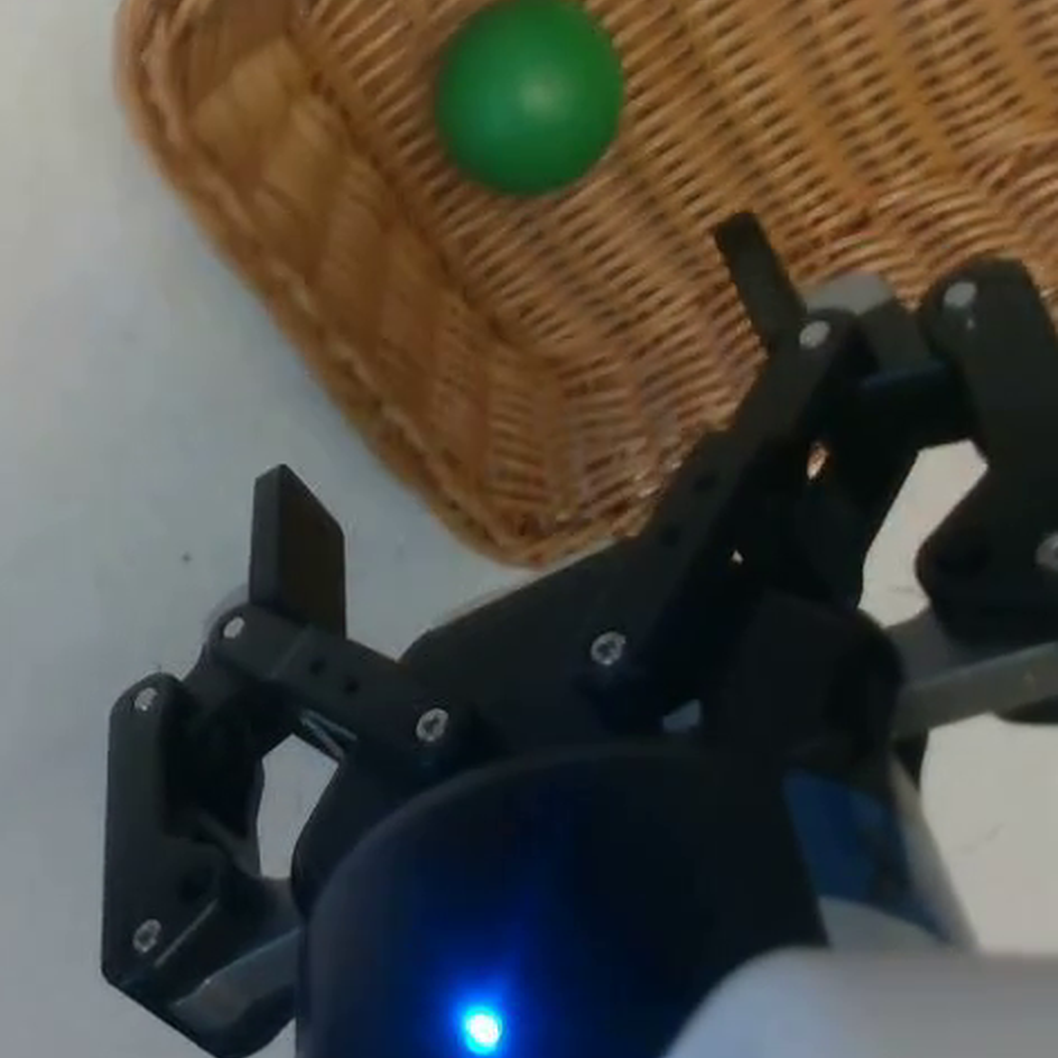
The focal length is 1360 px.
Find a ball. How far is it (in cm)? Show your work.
Pixel: (527, 90)
Opposite edges: (435, 97), (624, 97)
Apparent size = 624 - 435 = 189 px
Real size ≈ 4.5 cm
Distance = focal length * real size / apparent size = 1360 * 4.5 / 189 = 32.4 cm
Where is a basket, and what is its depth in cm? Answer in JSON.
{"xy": [364, 290], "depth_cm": 33.9}
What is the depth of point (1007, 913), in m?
0.55
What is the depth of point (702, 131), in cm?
34.5
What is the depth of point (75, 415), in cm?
41.3
